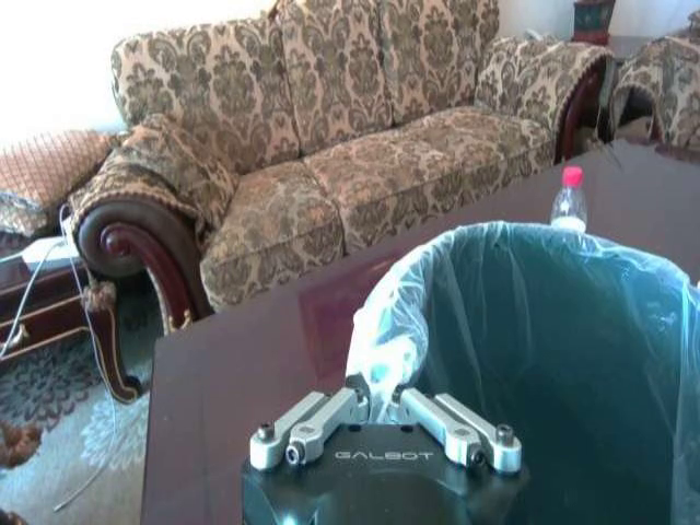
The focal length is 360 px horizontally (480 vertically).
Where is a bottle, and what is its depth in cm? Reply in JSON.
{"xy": [570, 213], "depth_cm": 72.1}
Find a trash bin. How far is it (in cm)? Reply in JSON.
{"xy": [560, 333], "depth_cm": 28.8}
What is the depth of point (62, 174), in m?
1.380
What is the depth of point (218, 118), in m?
1.658
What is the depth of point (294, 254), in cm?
134.9
